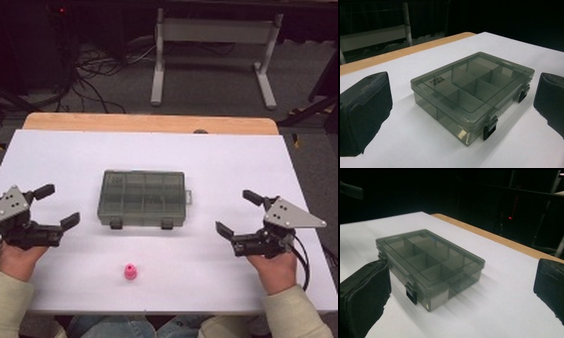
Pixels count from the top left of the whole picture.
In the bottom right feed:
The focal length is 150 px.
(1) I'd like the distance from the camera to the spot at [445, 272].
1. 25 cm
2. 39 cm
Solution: 1
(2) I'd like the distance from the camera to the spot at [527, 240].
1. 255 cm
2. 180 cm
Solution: 2
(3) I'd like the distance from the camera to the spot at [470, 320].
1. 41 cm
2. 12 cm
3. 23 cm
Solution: 3
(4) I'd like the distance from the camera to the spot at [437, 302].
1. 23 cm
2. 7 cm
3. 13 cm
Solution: 1
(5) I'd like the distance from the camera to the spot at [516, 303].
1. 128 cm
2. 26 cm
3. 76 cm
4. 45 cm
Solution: 2
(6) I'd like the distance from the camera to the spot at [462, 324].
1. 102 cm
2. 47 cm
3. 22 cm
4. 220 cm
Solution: 3
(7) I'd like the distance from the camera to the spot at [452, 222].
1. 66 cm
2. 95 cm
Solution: 1
